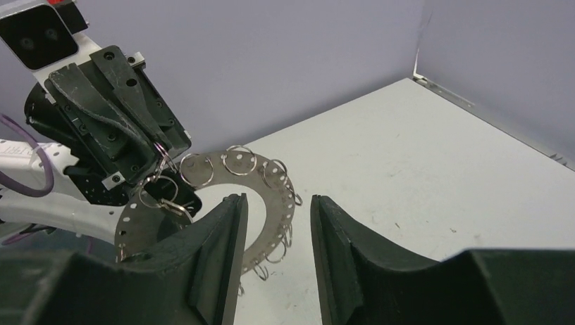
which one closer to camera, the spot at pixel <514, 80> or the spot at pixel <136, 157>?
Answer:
The spot at pixel <136, 157>
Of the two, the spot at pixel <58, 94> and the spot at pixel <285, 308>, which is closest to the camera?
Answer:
The spot at pixel <58, 94>
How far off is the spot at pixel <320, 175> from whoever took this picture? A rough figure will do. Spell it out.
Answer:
Sixty-eight centimetres
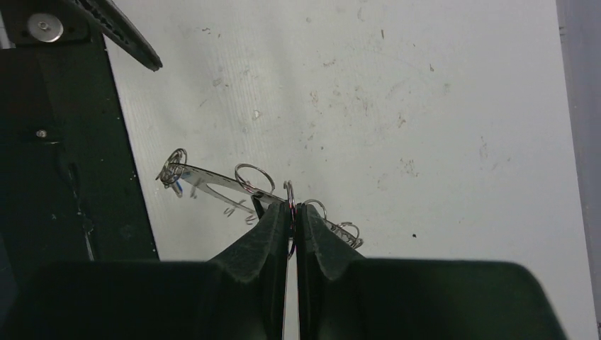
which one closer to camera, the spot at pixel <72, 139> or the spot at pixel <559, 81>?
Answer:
The spot at pixel <72, 139>
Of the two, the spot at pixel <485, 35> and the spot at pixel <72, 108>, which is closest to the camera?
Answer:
The spot at pixel <72, 108>
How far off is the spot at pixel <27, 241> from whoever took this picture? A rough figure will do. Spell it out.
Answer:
Thirty-one centimetres
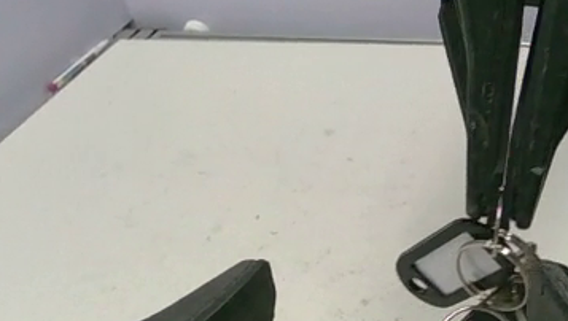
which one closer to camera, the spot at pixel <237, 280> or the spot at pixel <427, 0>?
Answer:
The spot at pixel <237, 280>
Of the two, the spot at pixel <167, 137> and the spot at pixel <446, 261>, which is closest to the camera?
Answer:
The spot at pixel <446, 261>
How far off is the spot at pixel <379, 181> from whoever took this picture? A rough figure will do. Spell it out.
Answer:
Sixty-three centimetres
